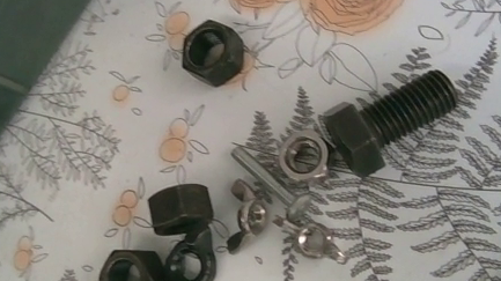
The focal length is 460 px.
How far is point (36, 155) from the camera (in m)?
0.232
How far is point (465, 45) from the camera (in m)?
0.157
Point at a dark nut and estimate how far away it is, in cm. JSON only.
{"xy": [214, 46], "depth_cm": 19.5}
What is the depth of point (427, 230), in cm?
14.9
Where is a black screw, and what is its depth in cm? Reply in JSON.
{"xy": [358, 131], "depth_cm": 14.3}
